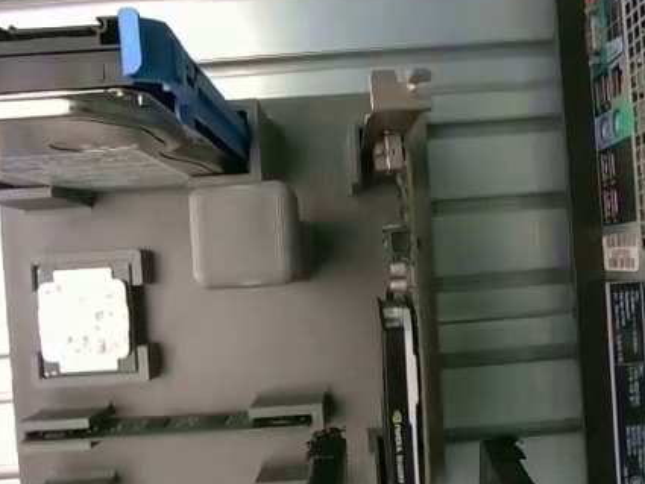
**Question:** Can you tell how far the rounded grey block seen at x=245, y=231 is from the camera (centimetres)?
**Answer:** Its depth is about 16.6 cm.

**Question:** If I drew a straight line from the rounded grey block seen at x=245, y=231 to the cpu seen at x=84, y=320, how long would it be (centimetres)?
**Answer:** Approximately 16.5 cm.

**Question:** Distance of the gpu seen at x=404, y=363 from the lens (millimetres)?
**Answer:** Estimated at 224 mm.

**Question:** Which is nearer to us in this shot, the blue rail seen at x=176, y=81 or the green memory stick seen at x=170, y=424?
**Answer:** That would be the blue rail.

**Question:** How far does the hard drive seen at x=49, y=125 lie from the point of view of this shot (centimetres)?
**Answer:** It's roughly 17.5 cm from the lens.

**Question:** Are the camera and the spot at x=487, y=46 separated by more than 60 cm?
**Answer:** No.

